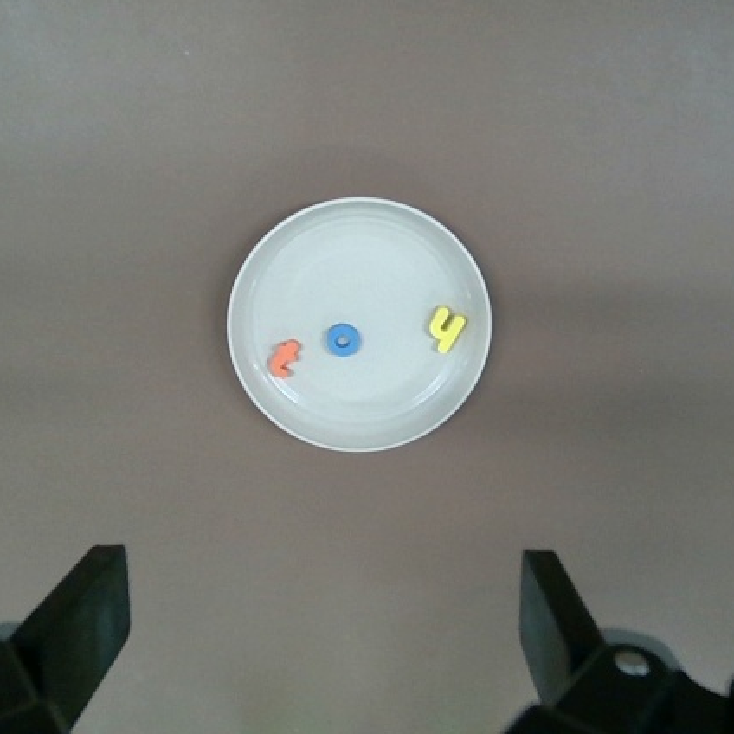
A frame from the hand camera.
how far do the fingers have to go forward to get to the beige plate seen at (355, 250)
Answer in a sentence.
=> To be level with the beige plate seen at (355, 250), the gripper must still advance 35.5 cm.
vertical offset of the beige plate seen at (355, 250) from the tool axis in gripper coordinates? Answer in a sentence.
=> In the gripper's frame, the vertical correction needed to align with the beige plate seen at (355, 250) is 7.3 cm up.
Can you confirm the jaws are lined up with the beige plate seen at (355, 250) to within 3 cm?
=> nope
